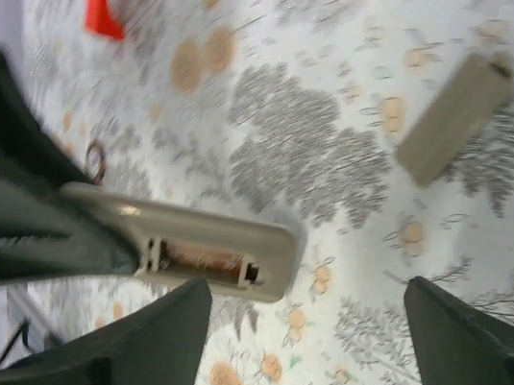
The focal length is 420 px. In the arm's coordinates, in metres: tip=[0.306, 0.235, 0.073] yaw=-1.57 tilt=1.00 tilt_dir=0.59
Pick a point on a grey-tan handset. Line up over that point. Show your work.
Grey-tan handset: at (232, 252)
Going straight down, the gripper lands at: (403, 261)
Error right in the picture ≈ -0.081 m
Error up in the picture ≈ 0.002 m
Picture right, in the arm's axes = (cos(yaw), sin(yaw)) = (cos(-1.57), sin(-1.57)) = (0.001, -1.000)
Picture up, in the arm's axes = (-sin(yaw), cos(yaw)) = (1.000, 0.001)
Move = error right × picture right + error up × picture up = -0.081 × (0.001, -1.000) + 0.002 × (1.000, 0.001) = (0.002, 0.081) m
Target = tip + move = (0.306, 0.235) + (0.002, 0.081) = (0.308, 0.316) m
Distance to move = √(0.002² + 0.081²) = 0.081 m
Already lined up (within 0.02 m)? 0.081 ≥ 0.02, so no
